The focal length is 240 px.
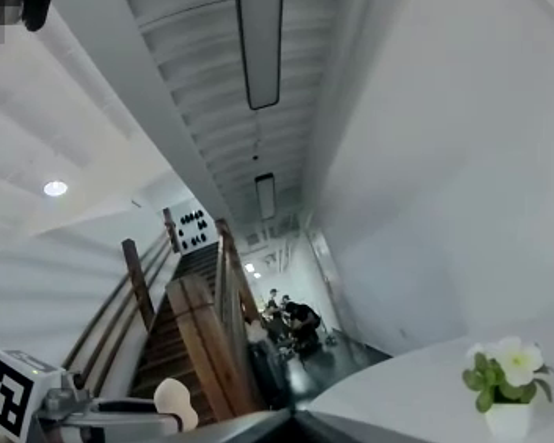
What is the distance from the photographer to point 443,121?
3.053 ft

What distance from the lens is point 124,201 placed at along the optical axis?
20.376 ft

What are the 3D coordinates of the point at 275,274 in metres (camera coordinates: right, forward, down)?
(-0.039, 4.631, 1.033)

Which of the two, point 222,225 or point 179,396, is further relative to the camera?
point 222,225

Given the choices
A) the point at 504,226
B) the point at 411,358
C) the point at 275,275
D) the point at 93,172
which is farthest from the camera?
the point at 93,172

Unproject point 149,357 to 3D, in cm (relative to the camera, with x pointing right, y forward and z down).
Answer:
(-151.2, 224.2, 145.1)

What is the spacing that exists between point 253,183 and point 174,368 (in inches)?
96.29

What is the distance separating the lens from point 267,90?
148.8 centimetres

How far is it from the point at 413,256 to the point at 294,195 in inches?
104.63

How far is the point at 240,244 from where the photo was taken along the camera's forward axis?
15.321ft

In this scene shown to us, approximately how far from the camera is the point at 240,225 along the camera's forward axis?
4268 mm

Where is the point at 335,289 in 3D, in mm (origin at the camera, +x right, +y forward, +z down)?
(936, 3600, 1071)

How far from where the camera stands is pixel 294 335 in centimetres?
362.5

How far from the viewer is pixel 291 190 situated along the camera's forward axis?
380.1 centimetres

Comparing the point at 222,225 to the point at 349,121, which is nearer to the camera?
the point at 349,121

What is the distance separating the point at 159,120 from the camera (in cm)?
154.2

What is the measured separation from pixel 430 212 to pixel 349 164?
0.956m

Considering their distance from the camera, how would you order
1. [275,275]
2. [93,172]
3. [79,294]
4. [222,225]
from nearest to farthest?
[79,294] → [222,225] → [275,275] → [93,172]

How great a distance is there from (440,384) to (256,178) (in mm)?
2443

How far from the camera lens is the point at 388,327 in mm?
1973

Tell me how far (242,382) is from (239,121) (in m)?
2.088

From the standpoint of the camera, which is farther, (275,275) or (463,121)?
(275,275)

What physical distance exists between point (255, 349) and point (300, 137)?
235.1 cm
